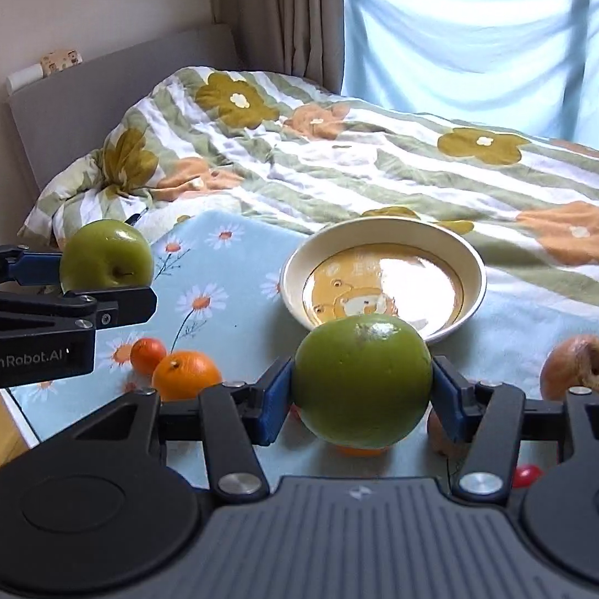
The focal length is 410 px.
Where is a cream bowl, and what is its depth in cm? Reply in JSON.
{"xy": [437, 253], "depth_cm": 44.7}
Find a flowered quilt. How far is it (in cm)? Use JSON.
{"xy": [572, 228], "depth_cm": 80.5}
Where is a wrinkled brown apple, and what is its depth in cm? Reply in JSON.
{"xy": [584, 360], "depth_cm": 26.3}
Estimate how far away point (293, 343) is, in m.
0.374
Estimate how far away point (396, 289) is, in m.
0.415
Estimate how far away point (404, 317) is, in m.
0.384
